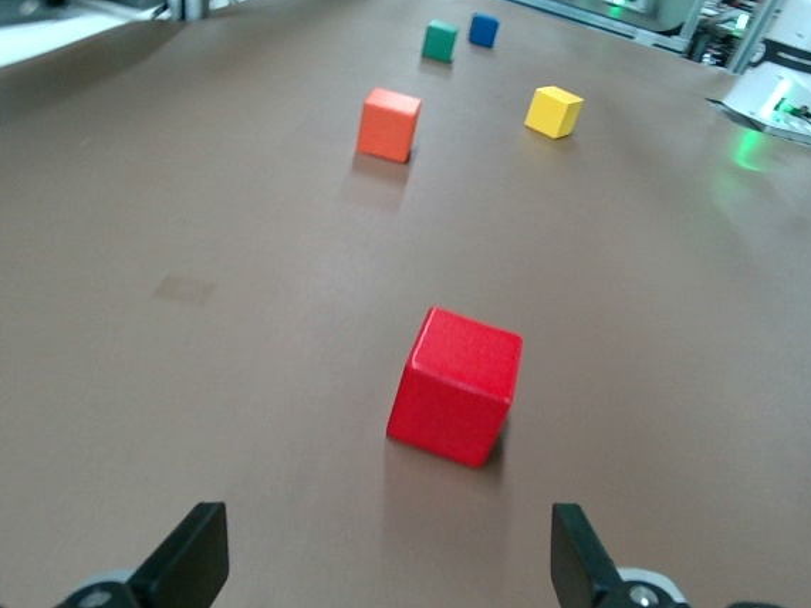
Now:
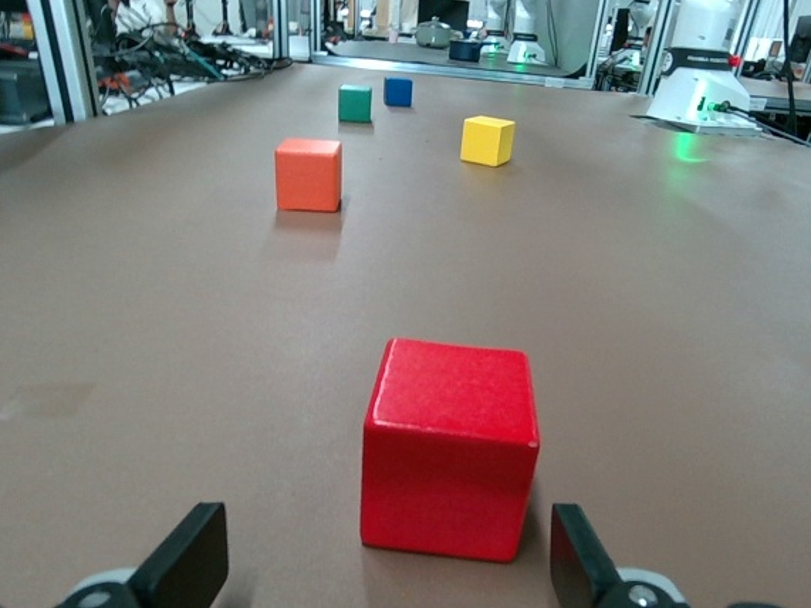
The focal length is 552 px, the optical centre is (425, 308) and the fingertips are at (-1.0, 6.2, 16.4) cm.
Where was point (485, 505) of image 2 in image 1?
[470, 429]
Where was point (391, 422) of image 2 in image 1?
[422, 367]
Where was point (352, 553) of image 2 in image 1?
[379, 439]
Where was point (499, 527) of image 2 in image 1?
[476, 444]
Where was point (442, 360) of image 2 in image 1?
[464, 330]
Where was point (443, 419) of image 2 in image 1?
[455, 372]
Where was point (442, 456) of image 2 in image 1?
[449, 395]
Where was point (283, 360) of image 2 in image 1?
[348, 295]
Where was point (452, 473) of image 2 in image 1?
[453, 406]
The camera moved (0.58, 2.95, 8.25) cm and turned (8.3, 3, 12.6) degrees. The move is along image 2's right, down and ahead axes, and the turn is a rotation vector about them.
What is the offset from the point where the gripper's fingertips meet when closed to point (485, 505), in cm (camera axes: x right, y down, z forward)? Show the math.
Same point in image 1: (470, 429)
Lens distortion: small
Without the rotation = (470, 429) rotated by (-8.3, -3, -12.6) degrees = (478, 505)
Parallax in x = 478 - 485 = -7 px, too small to triangulate
Estimated depth: about 16.2 cm
Right of the camera = (x - centre x) * depth / focal length = (485 - 425) * 16.2 / 552 = 1.8 cm
Down from the camera = (y - centre y) * depth / focal length = (505 - 308) * 16.2 / 552 = 5.8 cm
Offset = (right, down, depth) - fingertips = (1.8, 5.8, 16.2) - (-1.0, 6.2, 16.4) = (2.8, -0.4, -0.2) cm
Between the fingers? maybe
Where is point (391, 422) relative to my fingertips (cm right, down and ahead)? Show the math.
Same point in image 1: (422, 367)
Lens distortion: small
Without the rotation = (422, 367) rotated by (-8.3, -3, -12.6) degrees = (415, 452)
Parallax in y = 452 - 422 = 30 px
Pixels from centre = 452 - 308 = 144 px
Depth = (focal length * move down - pixels from centre * move ahead) / parallax = (552 * 2.95 - 144 * 8.25) / 30 = (1628.4 - 1188) / 30 = 440.4 / 30 = 14.7 cm
Right of the camera = (x - centre x) * depth / focal length = (391 - 425) * 14.7 / 552 = -0.9 cm
Down from the camera = (y - centre y) * depth / focal length = (422 - 308) * 14.7 / 552 = 3.0 cm
Offset = (right, down, depth) - fingertips = (-0.9, 3.0, 14.7) - (-1.0, 6.2, 16.4) = (0.1, -3.2, -1.7) cm
Between the fingers? no
